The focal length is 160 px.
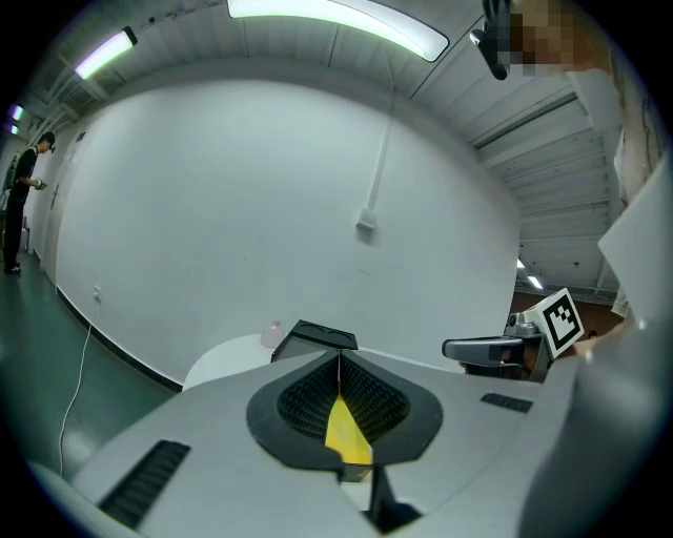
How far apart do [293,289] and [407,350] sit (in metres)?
0.797

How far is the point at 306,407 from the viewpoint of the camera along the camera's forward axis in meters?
0.066

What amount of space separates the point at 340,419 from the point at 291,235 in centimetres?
71.6

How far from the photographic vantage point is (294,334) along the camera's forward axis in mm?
431

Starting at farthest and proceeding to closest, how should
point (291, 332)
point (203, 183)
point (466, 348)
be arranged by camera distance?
point (203, 183) → point (291, 332) → point (466, 348)

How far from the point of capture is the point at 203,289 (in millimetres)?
651

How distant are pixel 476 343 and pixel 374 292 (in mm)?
691

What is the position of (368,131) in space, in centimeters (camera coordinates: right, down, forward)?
(19.8, -88.9, 80.0)

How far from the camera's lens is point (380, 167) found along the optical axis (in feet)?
2.692

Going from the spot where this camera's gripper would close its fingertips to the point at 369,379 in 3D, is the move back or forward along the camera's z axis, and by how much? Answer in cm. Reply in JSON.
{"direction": "back", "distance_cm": 3.9}

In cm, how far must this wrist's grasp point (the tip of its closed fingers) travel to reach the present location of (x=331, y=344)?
35.5

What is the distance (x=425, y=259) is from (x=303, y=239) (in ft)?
2.392

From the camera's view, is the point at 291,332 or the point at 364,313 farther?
the point at 364,313

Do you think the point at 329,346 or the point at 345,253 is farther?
the point at 345,253

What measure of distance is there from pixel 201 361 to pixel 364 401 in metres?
0.399

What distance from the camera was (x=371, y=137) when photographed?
31.68 inches

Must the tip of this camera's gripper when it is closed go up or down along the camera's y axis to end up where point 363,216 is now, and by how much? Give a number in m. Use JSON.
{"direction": "up", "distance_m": 0.334}

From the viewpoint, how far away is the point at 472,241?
100.9 centimetres

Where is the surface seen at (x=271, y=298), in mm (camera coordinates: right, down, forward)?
(-317, 131, 731)

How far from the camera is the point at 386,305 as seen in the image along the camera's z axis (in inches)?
33.84

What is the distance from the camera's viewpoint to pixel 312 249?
2.508ft

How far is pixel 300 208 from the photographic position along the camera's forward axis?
0.741 meters

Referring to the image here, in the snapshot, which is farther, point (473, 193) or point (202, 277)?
point (473, 193)

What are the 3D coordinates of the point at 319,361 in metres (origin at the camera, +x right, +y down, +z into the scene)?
(-0.011, 0.053, 0.085)

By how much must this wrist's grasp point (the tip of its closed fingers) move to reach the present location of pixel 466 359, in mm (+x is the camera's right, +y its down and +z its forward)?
(157, 59, 44)

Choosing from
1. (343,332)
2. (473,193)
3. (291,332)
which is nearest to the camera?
(291,332)

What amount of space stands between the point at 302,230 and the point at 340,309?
441mm
